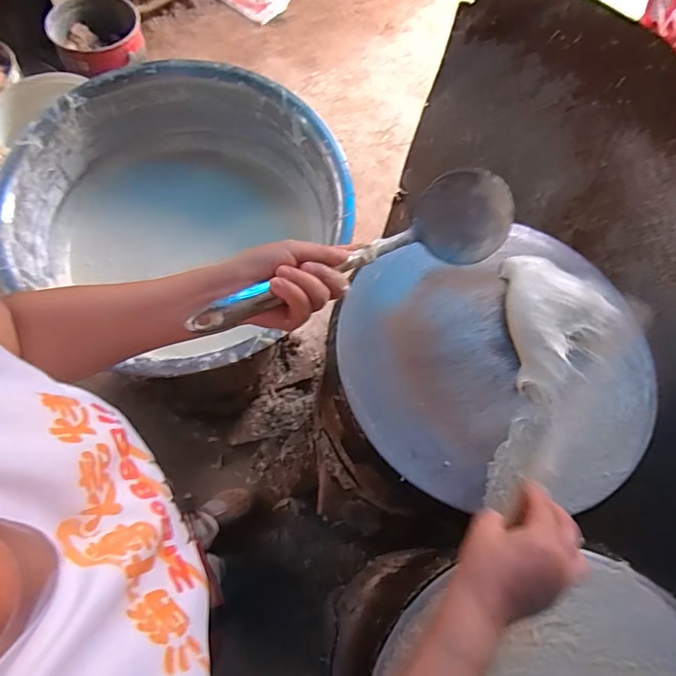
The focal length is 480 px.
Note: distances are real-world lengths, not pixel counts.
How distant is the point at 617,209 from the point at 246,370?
2.735ft

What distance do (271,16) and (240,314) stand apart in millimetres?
2414

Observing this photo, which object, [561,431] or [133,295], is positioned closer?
[133,295]

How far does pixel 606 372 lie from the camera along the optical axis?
22.59 inches

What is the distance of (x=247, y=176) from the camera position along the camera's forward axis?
99.1 centimetres

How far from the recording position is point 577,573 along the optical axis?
414mm

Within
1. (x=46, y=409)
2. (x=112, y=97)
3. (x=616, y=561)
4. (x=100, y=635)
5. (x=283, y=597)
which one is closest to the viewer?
(x=100, y=635)

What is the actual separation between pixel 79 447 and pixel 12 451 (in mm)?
51

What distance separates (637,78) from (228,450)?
3.928 ft

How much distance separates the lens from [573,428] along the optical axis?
1.820 feet

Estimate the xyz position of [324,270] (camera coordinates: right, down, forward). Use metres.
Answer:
(-0.013, -0.059, 0.422)

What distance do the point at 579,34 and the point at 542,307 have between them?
44.9cm

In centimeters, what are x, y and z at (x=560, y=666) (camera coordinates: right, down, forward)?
(20.4, 30.3, 46.1)

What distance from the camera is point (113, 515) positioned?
303 mm

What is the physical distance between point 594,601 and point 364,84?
206.5 cm

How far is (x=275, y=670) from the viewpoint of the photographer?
47.13 inches

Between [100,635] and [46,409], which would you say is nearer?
[100,635]

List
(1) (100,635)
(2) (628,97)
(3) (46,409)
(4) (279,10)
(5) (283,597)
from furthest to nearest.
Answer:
(4) (279,10), (5) (283,597), (2) (628,97), (3) (46,409), (1) (100,635)

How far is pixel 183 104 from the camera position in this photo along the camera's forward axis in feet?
2.963

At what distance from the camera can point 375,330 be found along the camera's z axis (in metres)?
0.583

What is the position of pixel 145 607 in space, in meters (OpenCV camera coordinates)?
(-0.112, 0.157, 0.274)

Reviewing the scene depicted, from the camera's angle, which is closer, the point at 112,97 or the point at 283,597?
the point at 112,97

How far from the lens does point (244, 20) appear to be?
225.9cm
